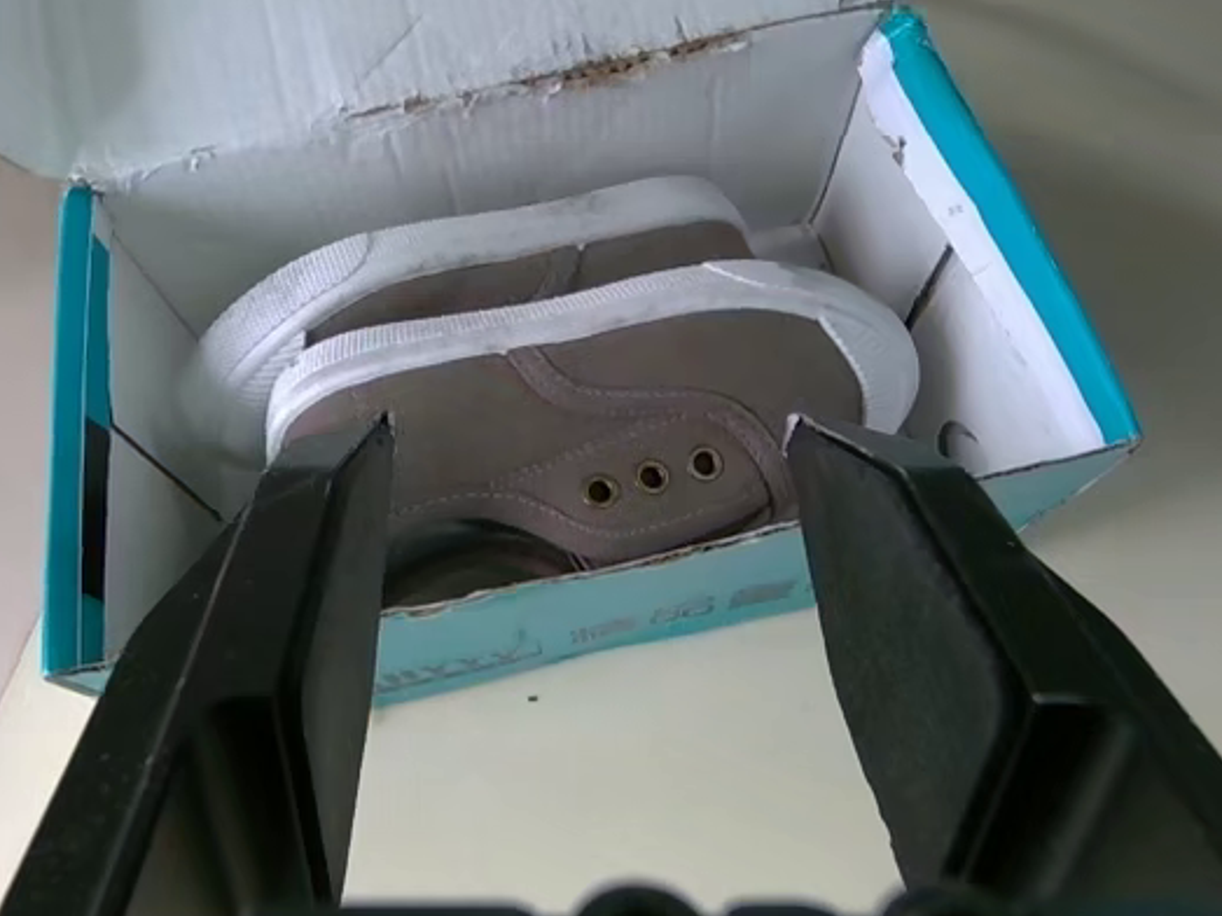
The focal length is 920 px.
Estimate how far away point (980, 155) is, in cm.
20.5
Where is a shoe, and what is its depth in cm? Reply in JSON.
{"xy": [447, 267], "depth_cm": 22.3}
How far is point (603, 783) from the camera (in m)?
0.23
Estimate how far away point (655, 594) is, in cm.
19.3
